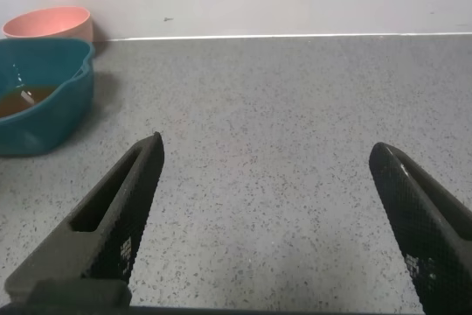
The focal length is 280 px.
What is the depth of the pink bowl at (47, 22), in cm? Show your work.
Physical span ≈ 15.4 cm
Edge pixels: (10, 20), (92, 24)
Apparent span = sqrt((92 - 10)^2 + (24 - 20)^2) = 82 px
Depth = focal length * physical span / apparent span = 280 * 15.4 / 82 = 52.6 cm
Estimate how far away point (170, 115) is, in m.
0.427
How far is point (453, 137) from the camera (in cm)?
37.4
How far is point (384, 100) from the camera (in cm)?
43.9
